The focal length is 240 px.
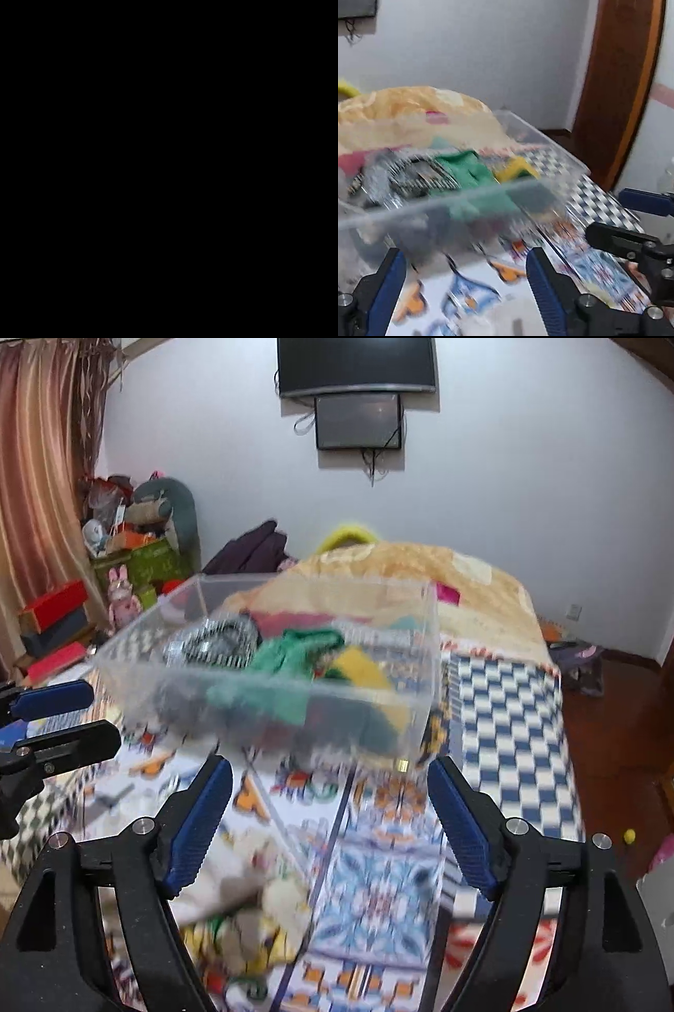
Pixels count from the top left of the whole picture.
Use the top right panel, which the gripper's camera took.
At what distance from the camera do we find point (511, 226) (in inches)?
9.30

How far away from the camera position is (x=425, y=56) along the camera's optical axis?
1.442m

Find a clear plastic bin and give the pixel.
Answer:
(427, 208)

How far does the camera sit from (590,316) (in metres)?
0.064

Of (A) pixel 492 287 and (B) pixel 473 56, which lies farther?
(B) pixel 473 56

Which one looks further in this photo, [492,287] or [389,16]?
[389,16]

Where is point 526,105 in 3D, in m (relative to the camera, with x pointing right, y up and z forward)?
(0.195, 0.565, 2.154)

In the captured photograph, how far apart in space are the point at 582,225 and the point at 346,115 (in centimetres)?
76.1

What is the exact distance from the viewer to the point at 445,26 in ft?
4.623

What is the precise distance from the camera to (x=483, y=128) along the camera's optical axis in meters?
0.346

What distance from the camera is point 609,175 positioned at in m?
1.515

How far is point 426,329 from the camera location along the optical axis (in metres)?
0.144

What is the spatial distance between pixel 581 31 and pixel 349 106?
2213 millimetres

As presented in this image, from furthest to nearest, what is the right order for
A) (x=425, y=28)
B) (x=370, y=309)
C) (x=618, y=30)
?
(x=618, y=30) > (x=425, y=28) > (x=370, y=309)

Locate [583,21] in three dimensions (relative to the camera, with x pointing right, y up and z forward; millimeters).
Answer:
(808, 1446, 2006)

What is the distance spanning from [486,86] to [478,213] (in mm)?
1771

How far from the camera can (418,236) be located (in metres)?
0.171

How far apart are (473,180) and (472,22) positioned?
1.644 meters

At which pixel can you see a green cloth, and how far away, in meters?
(467, 168), 0.249 meters
